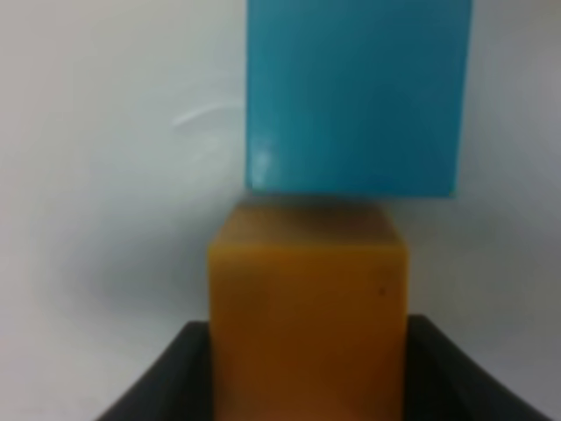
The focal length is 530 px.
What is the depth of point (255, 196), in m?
0.142
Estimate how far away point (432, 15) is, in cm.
11.0
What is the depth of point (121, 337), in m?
0.108
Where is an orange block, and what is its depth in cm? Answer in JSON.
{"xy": [308, 280], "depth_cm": 11.0}
